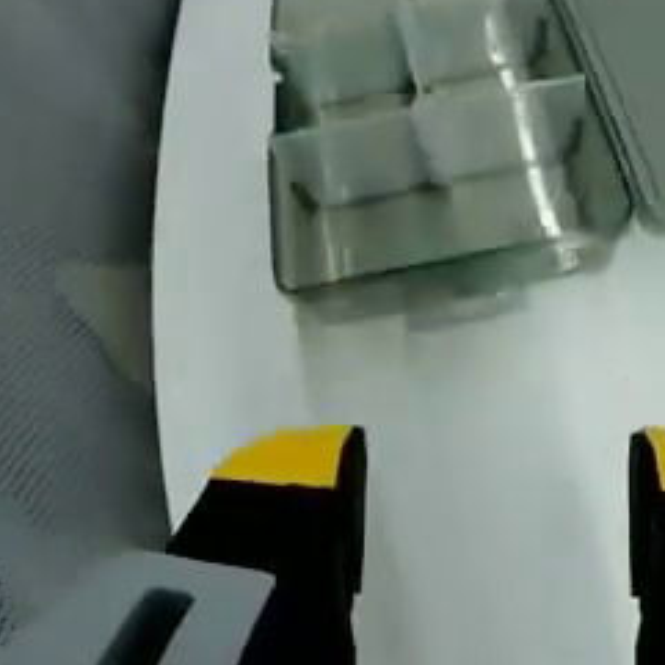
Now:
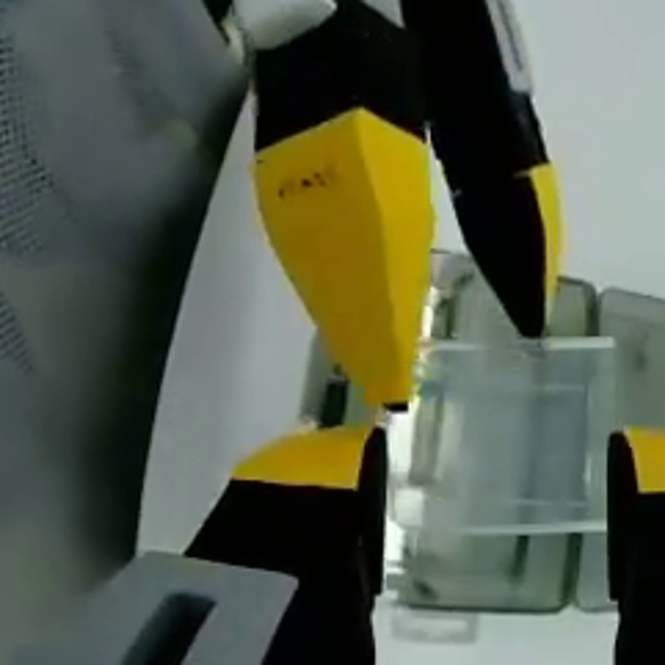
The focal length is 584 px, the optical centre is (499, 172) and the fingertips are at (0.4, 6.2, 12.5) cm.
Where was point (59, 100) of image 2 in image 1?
[6, 34]
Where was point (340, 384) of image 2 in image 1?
[284, 85]
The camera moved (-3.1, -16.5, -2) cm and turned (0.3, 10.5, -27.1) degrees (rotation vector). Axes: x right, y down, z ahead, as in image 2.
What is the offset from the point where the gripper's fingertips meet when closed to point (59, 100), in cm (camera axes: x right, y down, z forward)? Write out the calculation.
In image 1: (6, 34)
Lens distortion: too large to triangulate
Depth by eye ≈ 20.2 cm
Right of the camera ≈ -19.3 cm
Down from the camera ≈ -3.1 cm
Offset = (right, down, depth) − fingertips = (-19.3, -3.1, 20.2) − (0.4, 6.2, 12.5) = (-19.7, -9.3, 7.7) cm
Would closing now pinch that exact spot? no
